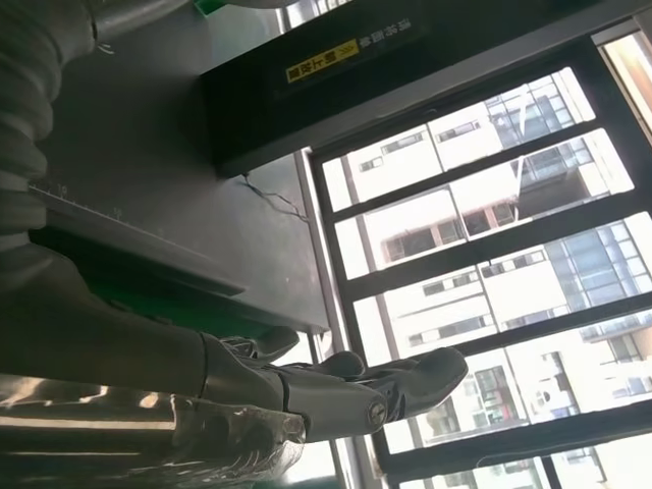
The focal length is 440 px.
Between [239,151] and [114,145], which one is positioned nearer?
[114,145]

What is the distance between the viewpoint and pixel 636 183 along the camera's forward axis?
2.736 metres

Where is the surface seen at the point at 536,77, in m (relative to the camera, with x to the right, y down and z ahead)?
(1.606, -1.270, 3.265)

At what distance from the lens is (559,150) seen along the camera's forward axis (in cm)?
302.7

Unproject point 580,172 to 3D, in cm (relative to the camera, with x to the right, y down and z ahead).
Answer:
(174.7, -49.4, 292.0)

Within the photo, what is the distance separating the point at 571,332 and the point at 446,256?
948mm

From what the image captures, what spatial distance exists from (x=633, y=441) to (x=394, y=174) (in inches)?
93.49

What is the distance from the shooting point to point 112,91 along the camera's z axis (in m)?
0.416

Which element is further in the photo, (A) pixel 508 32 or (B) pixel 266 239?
(B) pixel 266 239

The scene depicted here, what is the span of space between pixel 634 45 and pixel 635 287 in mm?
1789

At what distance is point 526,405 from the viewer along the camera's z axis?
8.716 feet

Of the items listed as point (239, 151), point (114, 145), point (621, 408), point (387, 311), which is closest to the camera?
point (114, 145)

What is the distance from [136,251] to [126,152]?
0.097 metres

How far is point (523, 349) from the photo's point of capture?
2755 millimetres

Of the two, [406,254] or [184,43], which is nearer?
[184,43]

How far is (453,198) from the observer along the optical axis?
328.0 centimetres

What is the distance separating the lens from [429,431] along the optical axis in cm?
288.8

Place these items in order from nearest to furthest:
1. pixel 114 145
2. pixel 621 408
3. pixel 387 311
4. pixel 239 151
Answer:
pixel 114 145
pixel 239 151
pixel 621 408
pixel 387 311

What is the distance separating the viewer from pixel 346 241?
3565 millimetres

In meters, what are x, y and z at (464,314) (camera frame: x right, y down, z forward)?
(0.960, 0.483, 2.989)

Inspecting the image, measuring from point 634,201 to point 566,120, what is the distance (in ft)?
2.469

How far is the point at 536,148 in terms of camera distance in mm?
3105

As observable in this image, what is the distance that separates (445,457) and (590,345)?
1161mm
